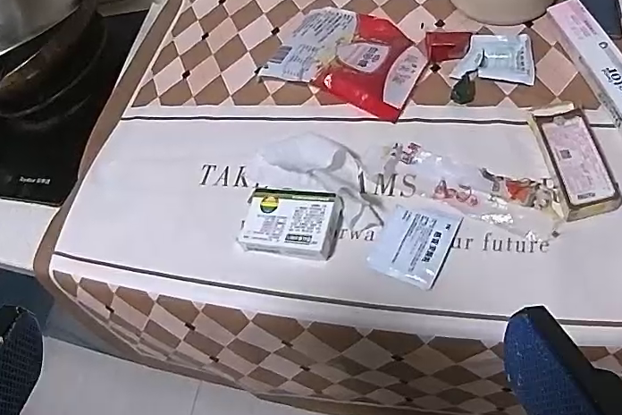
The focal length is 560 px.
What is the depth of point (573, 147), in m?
0.54
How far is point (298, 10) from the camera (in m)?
0.83
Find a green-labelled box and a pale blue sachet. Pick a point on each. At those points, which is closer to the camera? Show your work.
Green-labelled box: at (289, 225), depth ≈ 60.1 cm
Pale blue sachet: at (412, 248), depth ≈ 53.9 cm
Depths: 53.9 < 60.1
Closer: pale blue sachet
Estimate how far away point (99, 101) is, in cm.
85.5
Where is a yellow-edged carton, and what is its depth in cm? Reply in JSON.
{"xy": [577, 163], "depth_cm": 52.6}
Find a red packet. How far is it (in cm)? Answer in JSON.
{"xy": [372, 69], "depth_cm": 70.6}
